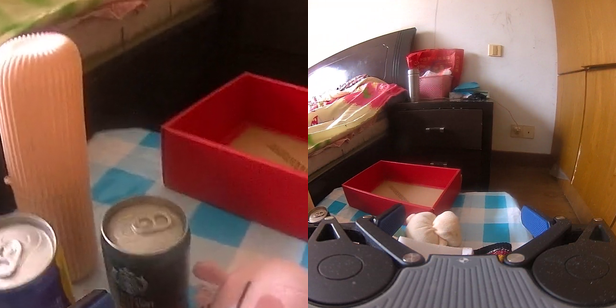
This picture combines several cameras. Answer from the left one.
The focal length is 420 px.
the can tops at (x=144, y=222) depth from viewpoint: 254 mm
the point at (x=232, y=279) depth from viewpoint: 248 mm
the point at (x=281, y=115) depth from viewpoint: 503 mm
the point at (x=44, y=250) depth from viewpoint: 207 mm
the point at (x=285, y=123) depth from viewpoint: 503 mm
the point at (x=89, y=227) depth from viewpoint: 311 mm
